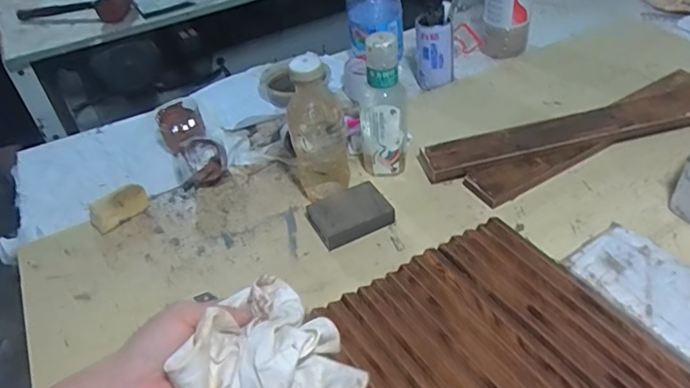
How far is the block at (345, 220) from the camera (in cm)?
71.4
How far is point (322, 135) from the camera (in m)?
0.662
